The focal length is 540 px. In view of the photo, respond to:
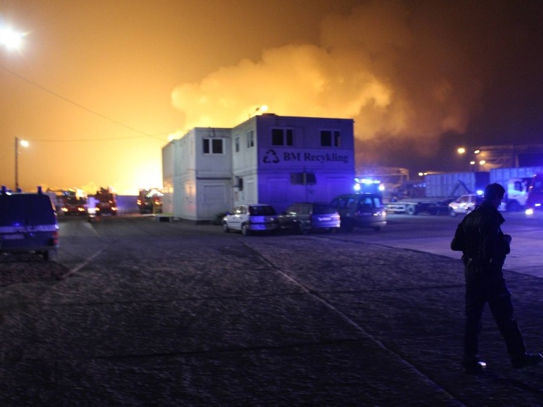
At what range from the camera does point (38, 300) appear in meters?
9.53

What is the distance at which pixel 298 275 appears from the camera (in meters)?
12.1

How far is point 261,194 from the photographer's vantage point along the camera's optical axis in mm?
32971

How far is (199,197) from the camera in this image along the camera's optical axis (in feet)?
122

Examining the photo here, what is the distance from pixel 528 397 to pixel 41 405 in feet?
14.1

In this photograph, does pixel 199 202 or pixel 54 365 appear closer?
pixel 54 365

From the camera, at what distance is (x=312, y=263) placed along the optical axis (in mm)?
13911

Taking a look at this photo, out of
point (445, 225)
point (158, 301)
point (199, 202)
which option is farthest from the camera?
point (199, 202)

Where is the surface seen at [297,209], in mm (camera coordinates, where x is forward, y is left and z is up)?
(25652, -1230, -307)

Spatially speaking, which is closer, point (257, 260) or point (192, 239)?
point (257, 260)

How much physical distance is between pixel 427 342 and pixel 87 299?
6.02 m

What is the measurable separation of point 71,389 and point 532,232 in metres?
20.5

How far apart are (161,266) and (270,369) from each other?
8.61 m

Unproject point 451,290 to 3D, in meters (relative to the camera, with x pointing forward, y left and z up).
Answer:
(9.83, -3.30, -1.58)

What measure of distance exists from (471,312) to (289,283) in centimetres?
585

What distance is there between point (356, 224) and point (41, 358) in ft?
66.4

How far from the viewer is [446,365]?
5.63 m

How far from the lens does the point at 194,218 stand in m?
37.3

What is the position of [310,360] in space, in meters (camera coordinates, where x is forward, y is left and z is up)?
(5.93, -0.43, -1.73)

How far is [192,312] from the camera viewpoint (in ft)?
27.7

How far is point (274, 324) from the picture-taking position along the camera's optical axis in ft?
24.9

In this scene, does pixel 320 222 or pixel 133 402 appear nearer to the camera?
pixel 133 402

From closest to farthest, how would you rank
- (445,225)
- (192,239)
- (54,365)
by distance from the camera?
(54,365)
(192,239)
(445,225)
